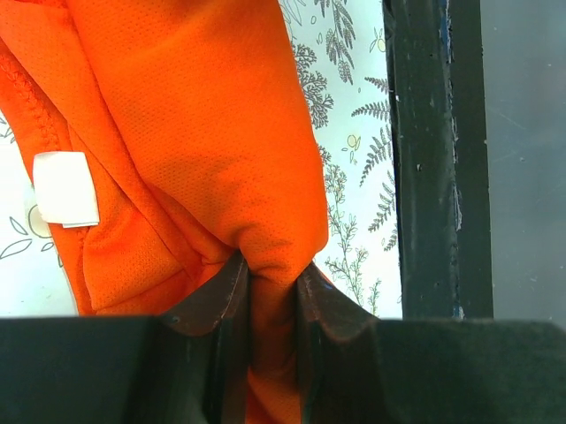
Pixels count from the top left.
Is the small white neck tag @ (65,194) located at the right of the gripper, in this picture? Return a boolean.
Answer:
False
How far is the small white neck tag @ (65,194) from where the picture was taken in inches? Leave out the unit.
Answer:
4.6
